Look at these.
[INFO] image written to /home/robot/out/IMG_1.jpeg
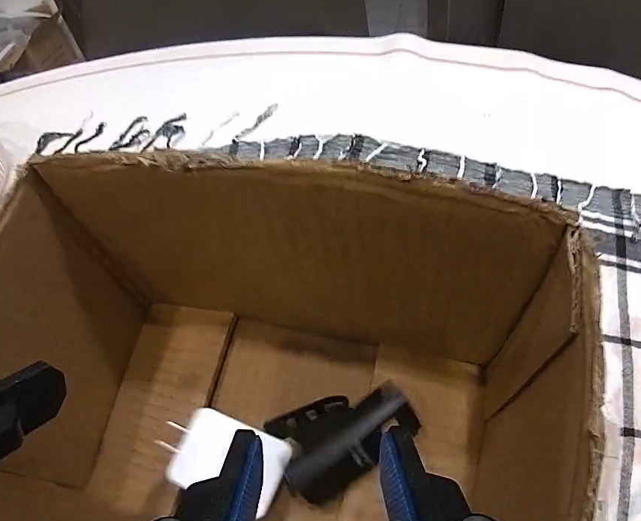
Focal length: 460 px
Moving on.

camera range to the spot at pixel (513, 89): 39 cm
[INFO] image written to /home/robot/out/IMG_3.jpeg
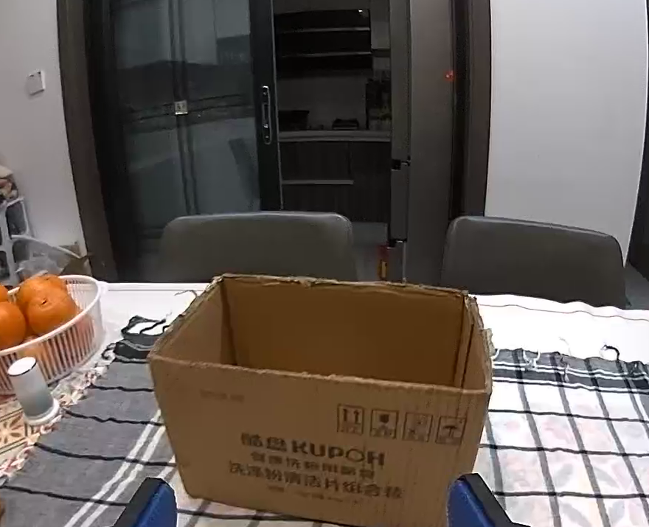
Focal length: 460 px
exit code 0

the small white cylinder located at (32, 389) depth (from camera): 43 cm
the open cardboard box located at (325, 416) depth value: 27 cm
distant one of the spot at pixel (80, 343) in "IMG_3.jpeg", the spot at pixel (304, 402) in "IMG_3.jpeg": the spot at pixel (80, 343) in "IMG_3.jpeg"
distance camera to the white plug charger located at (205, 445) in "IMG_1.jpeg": 22 cm
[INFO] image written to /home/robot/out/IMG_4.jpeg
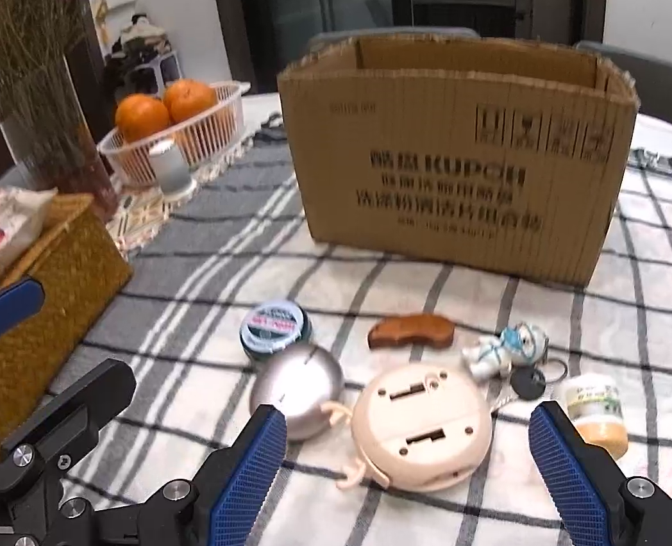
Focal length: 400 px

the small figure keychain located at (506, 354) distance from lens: 21 cm
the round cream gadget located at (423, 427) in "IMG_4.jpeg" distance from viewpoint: 17 cm
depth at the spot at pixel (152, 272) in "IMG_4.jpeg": 37 cm
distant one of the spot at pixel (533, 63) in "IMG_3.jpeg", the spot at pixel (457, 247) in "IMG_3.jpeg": the spot at pixel (533, 63) in "IMG_3.jpeg"
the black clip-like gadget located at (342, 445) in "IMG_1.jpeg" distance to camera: 21 cm
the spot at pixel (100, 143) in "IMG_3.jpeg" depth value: 171 cm
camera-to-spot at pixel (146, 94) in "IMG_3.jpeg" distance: 162 cm
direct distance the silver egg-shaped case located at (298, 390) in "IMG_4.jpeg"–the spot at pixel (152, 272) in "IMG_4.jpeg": 24 cm
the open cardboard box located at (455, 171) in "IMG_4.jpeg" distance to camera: 24 cm
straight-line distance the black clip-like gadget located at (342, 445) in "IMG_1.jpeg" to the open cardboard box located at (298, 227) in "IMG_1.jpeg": 11 cm
